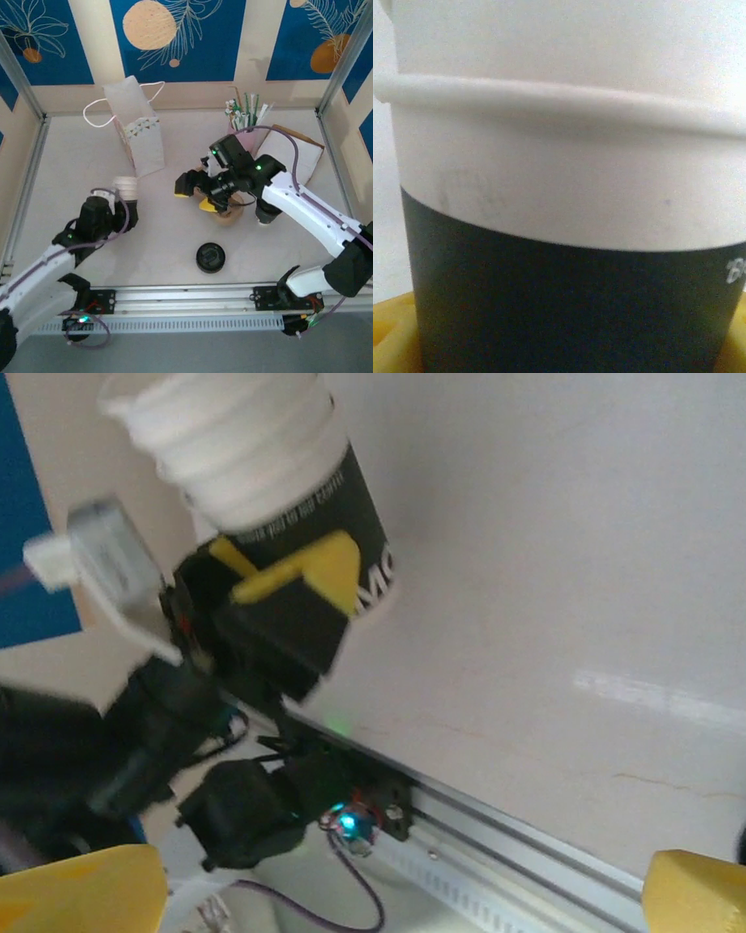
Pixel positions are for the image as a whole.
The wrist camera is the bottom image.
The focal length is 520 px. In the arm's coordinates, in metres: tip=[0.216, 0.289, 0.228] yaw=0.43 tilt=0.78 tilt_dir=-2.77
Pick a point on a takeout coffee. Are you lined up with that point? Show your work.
Takeout coffee: at (250, 451)
Where the gripper would land if it went straight down: (737, 623)
Error right in the picture ≈ -0.155 m
Error up in the picture ≈ 0.070 m
Picture right, in the arm's axes = (cos(yaw), sin(yaw)) = (cos(0.43), sin(0.43)) = (0.909, 0.417)
Picture up, in the arm's axes = (-sin(yaw), cos(yaw)) = (-0.417, 0.909)
Move = error right × picture right + error up × picture up = -0.155 × (0.909, 0.417) + 0.070 × (-0.417, 0.909) = (-0.170, -0.001) m
Goal = tip + move = (0.216, 0.289) + (-0.170, -0.001) = (0.046, 0.288) m
Distance to move = √((-0.170)² + (-0.001)²) = 0.170 m
Lined up (within 0.02 m)? 0.170 ≥ 0.02, so no
